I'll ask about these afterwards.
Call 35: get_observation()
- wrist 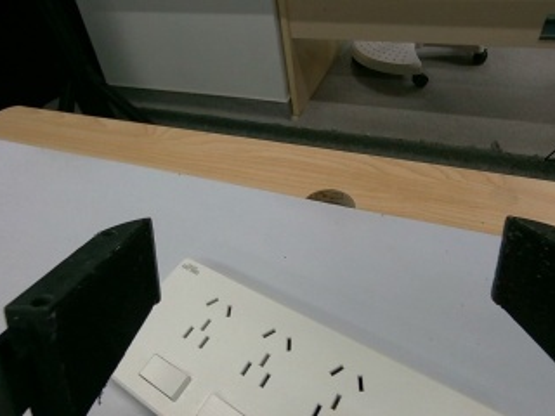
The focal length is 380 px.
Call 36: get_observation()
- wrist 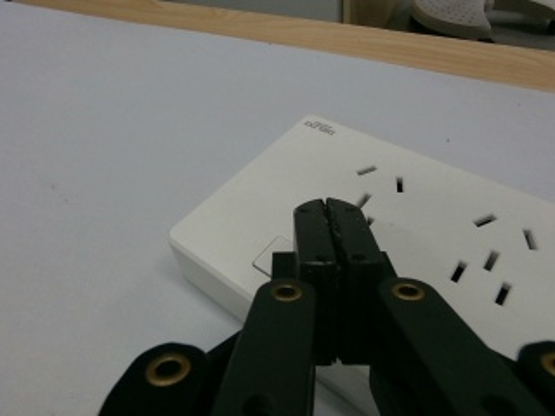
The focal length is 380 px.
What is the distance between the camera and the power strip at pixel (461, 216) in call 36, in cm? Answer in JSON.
{"result_cm": 12.2}
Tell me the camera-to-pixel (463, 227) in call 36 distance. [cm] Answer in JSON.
{"result_cm": 11.9}
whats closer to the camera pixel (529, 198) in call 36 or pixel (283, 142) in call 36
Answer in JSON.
{"result": "pixel (529, 198) in call 36"}
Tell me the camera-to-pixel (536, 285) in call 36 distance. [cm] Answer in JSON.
{"result_cm": 10.3}
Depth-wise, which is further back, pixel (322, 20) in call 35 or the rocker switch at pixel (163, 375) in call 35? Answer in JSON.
{"result": "pixel (322, 20) in call 35"}
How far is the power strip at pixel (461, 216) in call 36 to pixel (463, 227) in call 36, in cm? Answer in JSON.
{"result_cm": 0.5}
